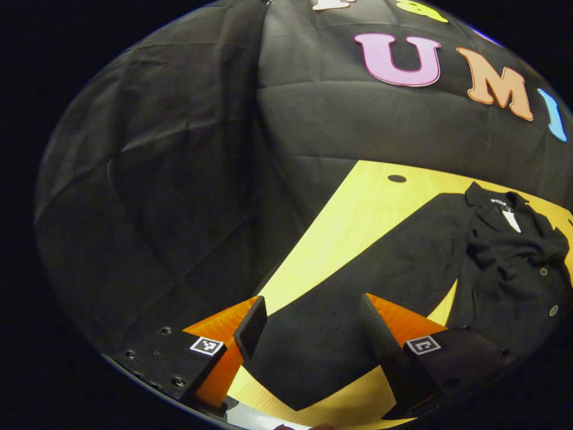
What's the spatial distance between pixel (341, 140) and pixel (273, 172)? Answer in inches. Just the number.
13.7
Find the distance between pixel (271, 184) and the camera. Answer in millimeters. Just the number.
845
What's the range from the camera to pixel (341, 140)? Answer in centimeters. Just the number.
63.6
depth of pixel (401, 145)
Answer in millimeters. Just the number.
530
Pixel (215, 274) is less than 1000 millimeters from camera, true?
Yes
